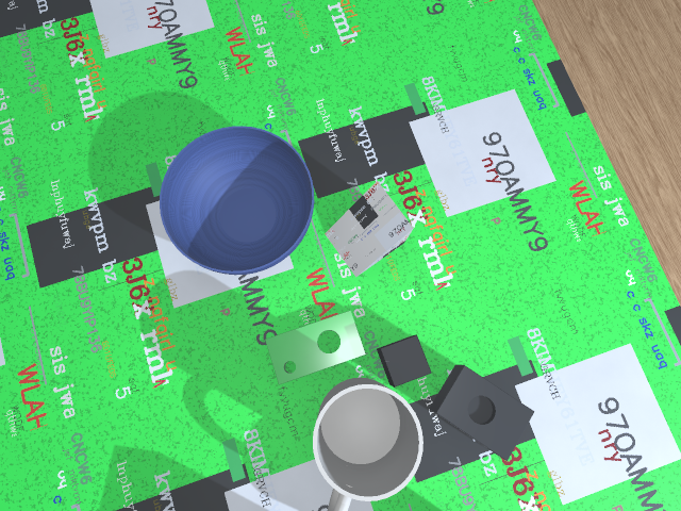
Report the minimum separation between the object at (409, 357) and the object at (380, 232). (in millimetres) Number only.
71
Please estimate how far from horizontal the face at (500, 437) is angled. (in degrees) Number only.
0
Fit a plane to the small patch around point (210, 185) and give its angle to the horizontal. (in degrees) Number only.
37
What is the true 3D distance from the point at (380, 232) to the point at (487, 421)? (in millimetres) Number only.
192
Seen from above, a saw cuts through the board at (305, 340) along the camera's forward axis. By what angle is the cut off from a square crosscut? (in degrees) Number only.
19
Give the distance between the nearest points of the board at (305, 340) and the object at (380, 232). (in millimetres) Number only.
34
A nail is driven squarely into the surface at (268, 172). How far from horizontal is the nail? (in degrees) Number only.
53
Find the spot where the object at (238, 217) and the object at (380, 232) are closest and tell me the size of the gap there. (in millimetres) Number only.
30
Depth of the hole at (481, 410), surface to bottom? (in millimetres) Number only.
8
